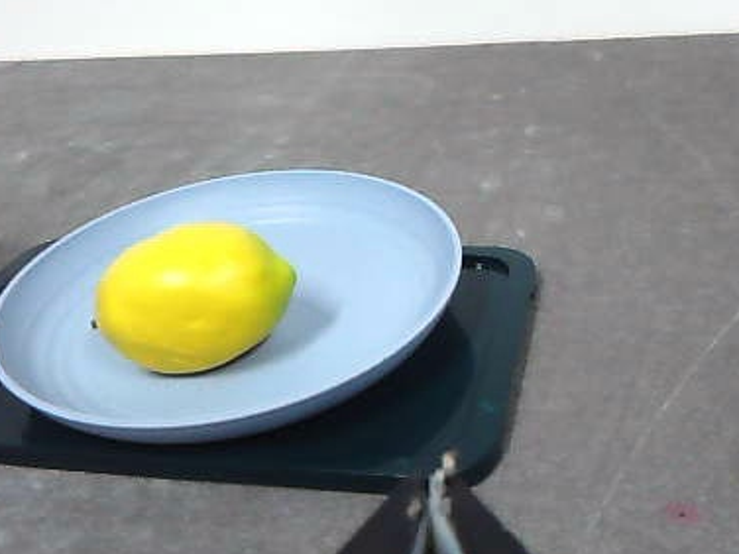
Not the length, the width: how wide is the lemon?

0.069 metres

